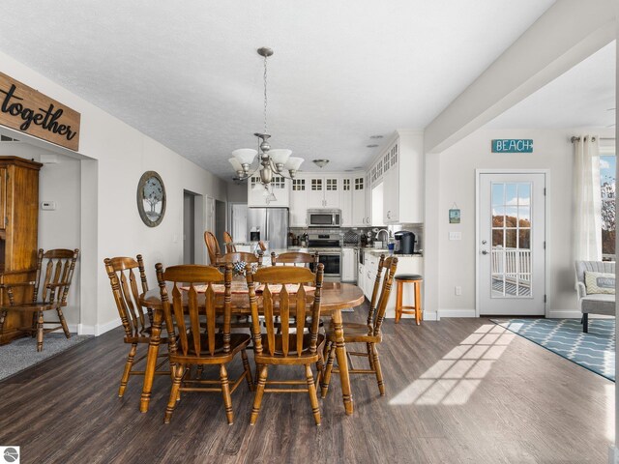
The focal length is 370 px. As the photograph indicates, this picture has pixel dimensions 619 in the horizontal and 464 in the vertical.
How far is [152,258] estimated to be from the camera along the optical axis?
18.1 feet

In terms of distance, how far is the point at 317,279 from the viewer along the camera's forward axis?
215 cm

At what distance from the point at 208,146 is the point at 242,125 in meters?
1.37

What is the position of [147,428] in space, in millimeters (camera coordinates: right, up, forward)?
(-963, -1170, 2201)

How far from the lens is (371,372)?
2.68 meters

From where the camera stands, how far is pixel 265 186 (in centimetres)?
383

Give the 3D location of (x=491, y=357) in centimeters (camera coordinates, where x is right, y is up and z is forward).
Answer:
(173, -119, 351)

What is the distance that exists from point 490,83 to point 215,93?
8.45ft

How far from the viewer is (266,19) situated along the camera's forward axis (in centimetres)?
247

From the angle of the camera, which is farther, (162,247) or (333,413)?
(162,247)

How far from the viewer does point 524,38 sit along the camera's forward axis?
104 inches

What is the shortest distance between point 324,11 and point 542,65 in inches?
58.8

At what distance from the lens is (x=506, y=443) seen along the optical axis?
207 centimetres

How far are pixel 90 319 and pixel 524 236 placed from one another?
564 cm

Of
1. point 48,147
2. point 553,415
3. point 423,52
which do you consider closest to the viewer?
point 553,415

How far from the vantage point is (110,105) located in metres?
4.10

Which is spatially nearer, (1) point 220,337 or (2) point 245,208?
(1) point 220,337

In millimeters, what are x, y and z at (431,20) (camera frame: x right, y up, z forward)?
(820, 1416, 2482)

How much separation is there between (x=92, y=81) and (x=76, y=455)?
10.2ft

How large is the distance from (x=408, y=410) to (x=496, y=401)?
67cm

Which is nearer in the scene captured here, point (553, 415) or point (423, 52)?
point (553, 415)

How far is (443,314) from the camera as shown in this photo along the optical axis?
520cm

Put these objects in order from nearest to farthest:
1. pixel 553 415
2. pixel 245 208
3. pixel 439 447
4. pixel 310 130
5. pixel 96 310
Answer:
pixel 439 447 → pixel 553 415 → pixel 96 310 → pixel 310 130 → pixel 245 208
